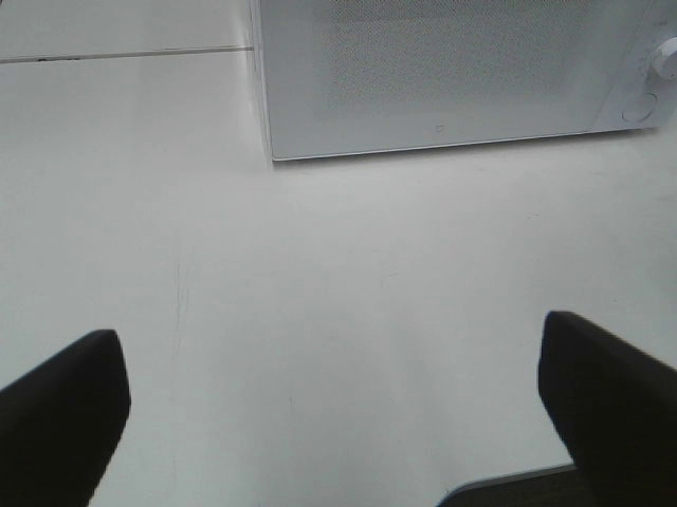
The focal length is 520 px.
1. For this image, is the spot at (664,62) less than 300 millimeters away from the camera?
no
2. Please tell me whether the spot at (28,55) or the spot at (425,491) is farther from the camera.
the spot at (28,55)
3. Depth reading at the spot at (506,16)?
468 millimeters
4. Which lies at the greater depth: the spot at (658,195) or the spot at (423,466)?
the spot at (658,195)
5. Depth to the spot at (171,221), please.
498 millimeters
